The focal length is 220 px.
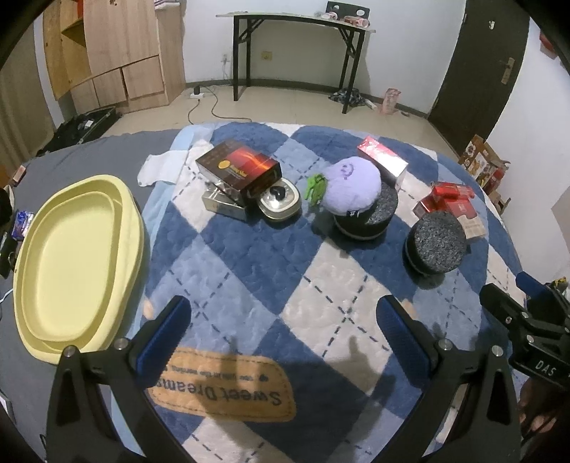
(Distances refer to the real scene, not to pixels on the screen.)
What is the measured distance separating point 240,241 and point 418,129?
6.313 feet

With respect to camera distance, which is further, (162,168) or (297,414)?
(162,168)

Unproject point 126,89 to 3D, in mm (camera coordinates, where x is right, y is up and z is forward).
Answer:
(-1189, 1115, 1091)

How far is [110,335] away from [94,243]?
0.139 m

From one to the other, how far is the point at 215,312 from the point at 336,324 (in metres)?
0.112

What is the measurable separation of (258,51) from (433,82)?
5.134ft

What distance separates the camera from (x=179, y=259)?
0.210 m

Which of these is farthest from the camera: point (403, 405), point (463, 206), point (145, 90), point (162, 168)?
point (145, 90)

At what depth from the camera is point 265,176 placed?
0.208m

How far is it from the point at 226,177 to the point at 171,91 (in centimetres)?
173.3

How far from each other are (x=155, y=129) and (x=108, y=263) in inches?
53.13

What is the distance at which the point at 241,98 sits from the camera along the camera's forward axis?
1402 millimetres

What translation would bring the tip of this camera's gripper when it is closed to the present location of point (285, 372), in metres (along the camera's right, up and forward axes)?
(0.004, -0.084, 0.033)

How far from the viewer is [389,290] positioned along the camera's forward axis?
203 mm

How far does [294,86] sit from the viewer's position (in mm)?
1564

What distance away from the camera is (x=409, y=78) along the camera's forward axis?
1.321 metres

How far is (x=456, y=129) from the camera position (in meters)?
1.236

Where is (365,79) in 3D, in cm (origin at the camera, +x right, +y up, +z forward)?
(72.0, 132.6, 143.9)

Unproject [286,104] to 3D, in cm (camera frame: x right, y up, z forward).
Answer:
(3.7, 93.0, 138.0)

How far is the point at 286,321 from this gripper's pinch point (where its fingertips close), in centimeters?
7.2

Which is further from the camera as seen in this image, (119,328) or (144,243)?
(144,243)

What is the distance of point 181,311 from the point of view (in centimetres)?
9.2

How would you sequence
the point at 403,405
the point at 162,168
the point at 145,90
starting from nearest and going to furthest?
the point at 403,405
the point at 162,168
the point at 145,90

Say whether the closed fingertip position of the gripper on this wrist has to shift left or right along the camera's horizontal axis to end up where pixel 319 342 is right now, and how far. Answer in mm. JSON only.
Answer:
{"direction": "right", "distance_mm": 35}

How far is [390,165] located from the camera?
0.191 metres

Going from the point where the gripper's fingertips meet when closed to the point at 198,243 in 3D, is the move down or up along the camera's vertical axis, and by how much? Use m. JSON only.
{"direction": "up", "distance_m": 0.026}

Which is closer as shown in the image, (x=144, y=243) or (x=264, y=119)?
(x=144, y=243)
